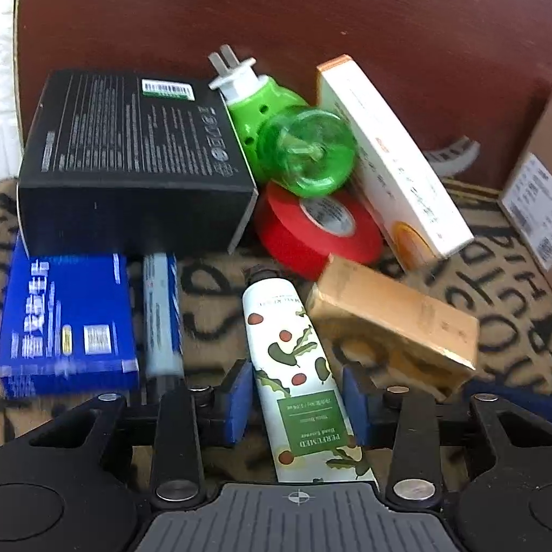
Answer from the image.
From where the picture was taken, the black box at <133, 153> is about fifteen centimetres away.
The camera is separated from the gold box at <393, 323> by seventeen centimetres.
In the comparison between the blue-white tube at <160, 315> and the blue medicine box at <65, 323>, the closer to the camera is the blue medicine box.
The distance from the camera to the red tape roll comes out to twenty-one centimetres.
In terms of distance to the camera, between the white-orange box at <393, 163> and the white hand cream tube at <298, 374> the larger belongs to the white-orange box.
